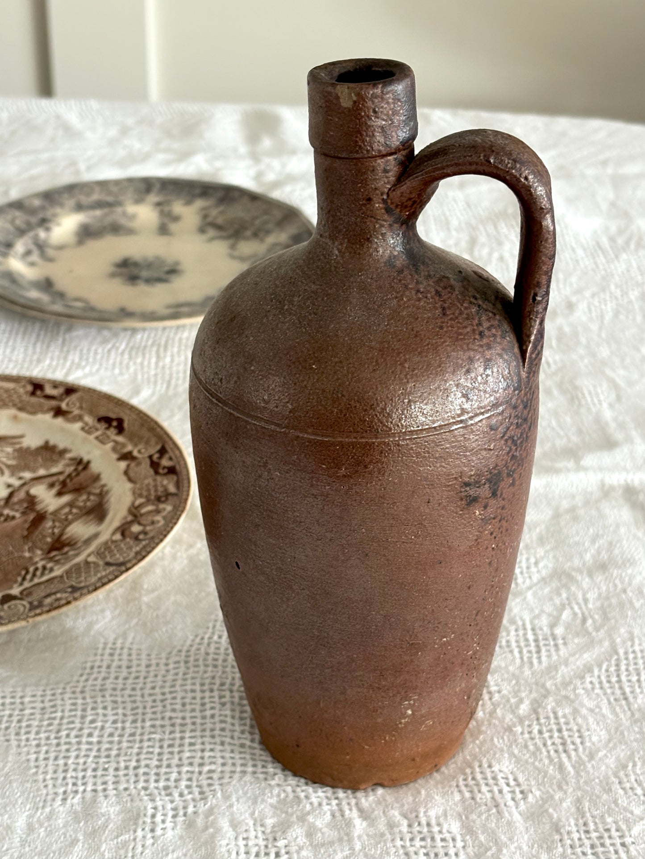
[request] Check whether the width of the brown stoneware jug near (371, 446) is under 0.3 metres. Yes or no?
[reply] Yes
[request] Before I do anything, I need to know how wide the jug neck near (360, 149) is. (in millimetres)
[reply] About 34 millimetres
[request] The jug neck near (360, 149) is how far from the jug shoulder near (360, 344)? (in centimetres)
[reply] About 7 centimetres
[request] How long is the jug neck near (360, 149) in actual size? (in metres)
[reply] About 0.07 metres
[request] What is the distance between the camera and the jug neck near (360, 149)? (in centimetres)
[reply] About 53 centimetres
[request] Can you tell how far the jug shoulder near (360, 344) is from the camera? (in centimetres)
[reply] About 53 centimetres
